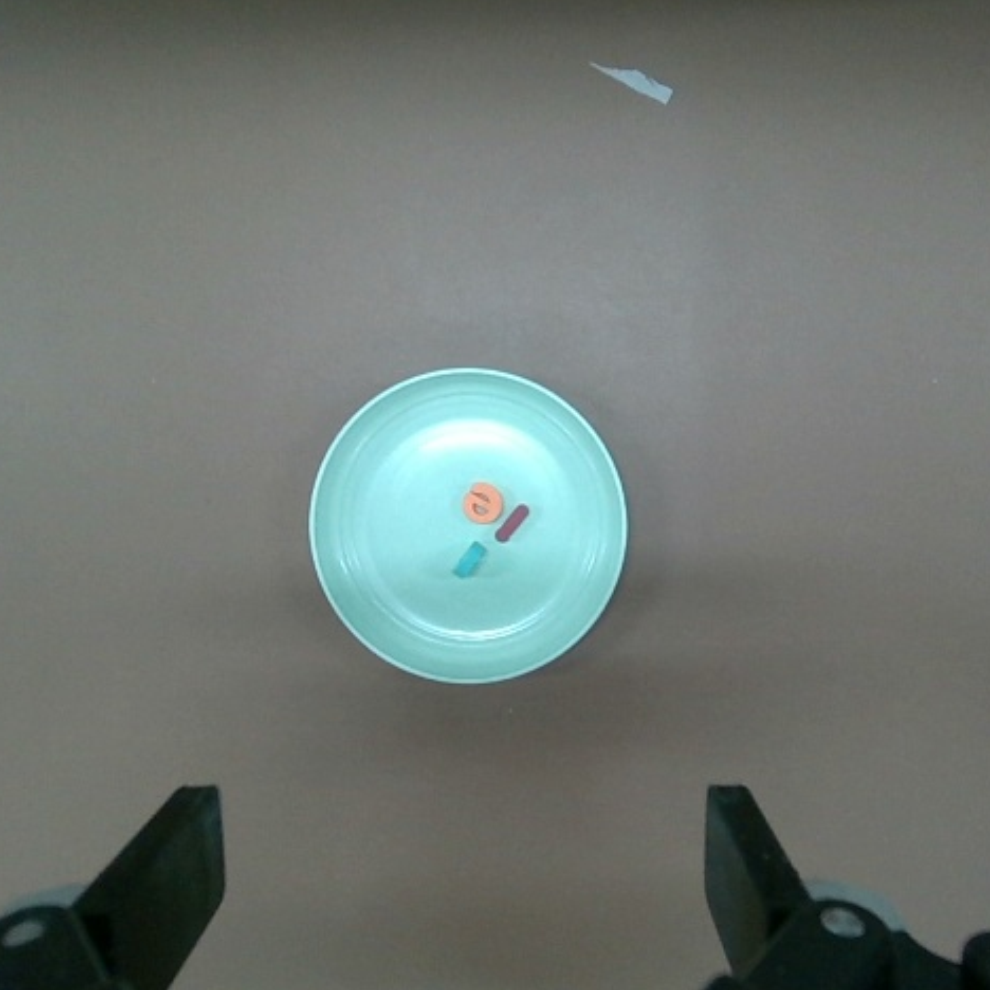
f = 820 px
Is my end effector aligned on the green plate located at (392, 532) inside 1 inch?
no
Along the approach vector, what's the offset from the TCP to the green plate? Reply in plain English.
Roughly 14.6 inches ahead of the tips.
